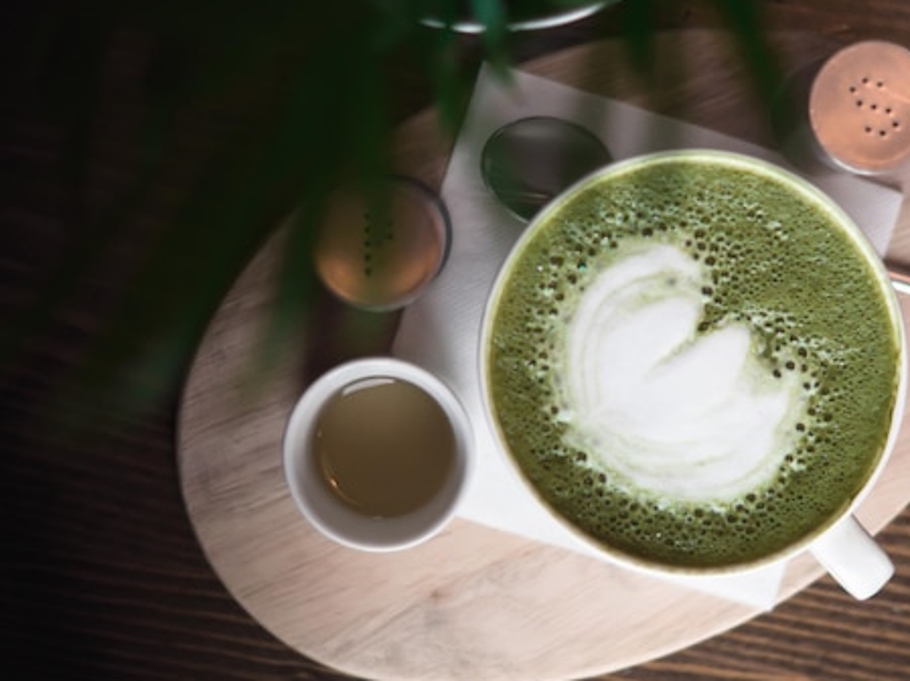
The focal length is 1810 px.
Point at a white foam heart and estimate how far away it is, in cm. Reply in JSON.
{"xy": [671, 384], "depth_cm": 47.1}
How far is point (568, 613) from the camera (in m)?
0.504
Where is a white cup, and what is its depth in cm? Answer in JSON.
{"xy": [821, 540], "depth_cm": 46.8}
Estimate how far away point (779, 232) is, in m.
0.464
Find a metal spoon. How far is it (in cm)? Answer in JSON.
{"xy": [582, 153], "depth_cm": 48.4}
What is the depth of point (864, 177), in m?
0.496
